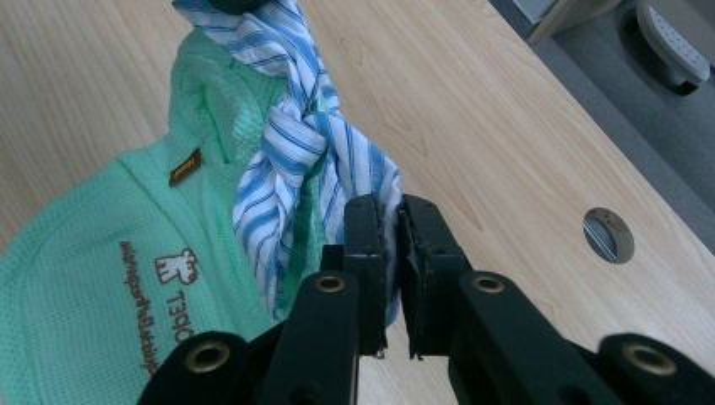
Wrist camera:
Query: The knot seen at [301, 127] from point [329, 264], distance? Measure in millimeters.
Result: That's roughly 38 mm.
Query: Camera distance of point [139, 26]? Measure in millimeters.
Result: It's 280 mm away.
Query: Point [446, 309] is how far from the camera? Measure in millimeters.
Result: Point [446, 309] sits about 74 mm away.
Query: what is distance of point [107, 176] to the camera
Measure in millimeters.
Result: Somewhere near 228 mm.
